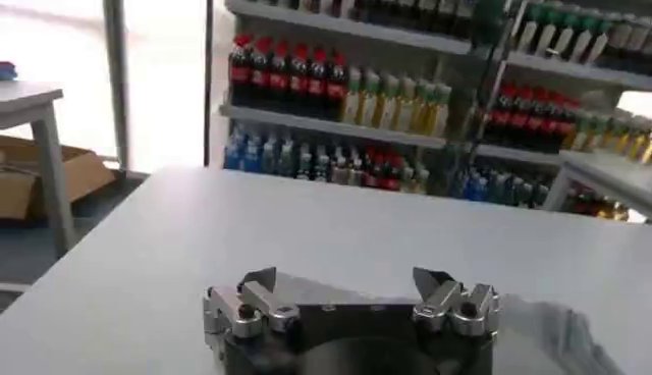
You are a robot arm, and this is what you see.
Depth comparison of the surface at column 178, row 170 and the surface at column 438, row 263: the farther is the surface at column 178, row 170.
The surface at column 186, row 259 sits 34.3 cm from the camera.
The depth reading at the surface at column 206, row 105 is 113.0 cm.
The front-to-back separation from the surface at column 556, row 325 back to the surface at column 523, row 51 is 93.3 cm.
